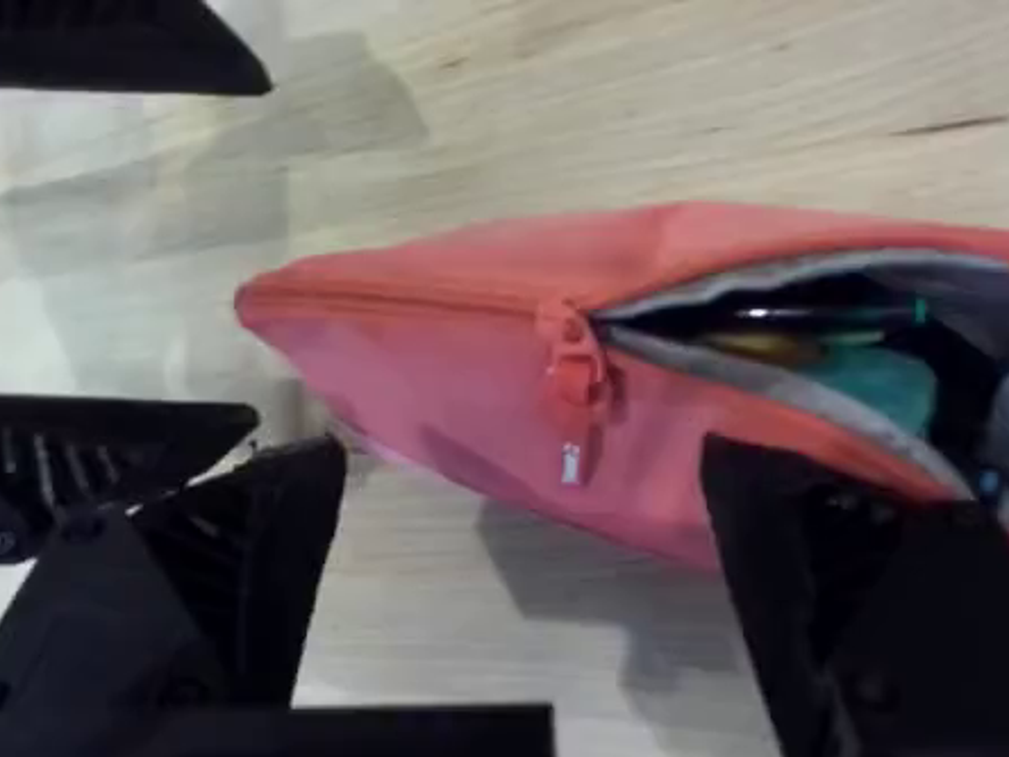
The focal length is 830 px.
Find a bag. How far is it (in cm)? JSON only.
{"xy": [494, 342], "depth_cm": 20.5}
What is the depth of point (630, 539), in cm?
24.1
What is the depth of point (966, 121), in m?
0.24
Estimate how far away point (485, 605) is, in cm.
29.8
